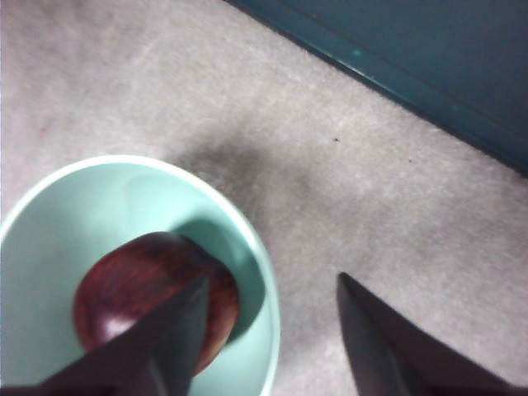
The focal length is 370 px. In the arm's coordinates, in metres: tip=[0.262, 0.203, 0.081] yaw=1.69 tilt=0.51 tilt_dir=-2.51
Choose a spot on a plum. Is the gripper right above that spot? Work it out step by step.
Plum: at (149, 289)
Where the gripper would land: (276, 284)
Error right in the image ≈ -0.046 m
Error up in the image ≈ -0.004 m
Image right, in the arm's axes = (cos(yaw), sin(yaw)) = (cos(1.69), sin(1.69)) = (-0.119, 0.993)
Image up, in the arm's axes = (-sin(yaw), cos(yaw)) = (-0.993, -0.119)
Move = error right × image right + error up × image up = -0.046 × (-0.119, 0.993) + (-0.004) × (-0.993, -0.119) = (0.009, -0.045) m
Goal = tip + move = (0.262, 0.203) + (0.009, -0.045) = (0.271, 0.158) m
Distance to move = √(0.009² + (-0.045)²) = 0.046 m
Lined up (within 0.02 m)? 0.046 ≥ 0.02, so no
